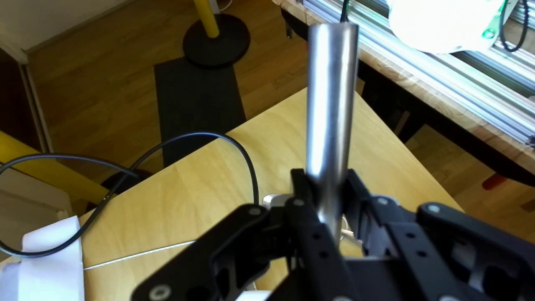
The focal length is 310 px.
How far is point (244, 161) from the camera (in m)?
0.473
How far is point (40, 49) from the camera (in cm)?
169.6
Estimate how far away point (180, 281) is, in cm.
8.5
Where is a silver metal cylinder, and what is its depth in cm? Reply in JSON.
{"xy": [333, 59], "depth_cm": 12.6}
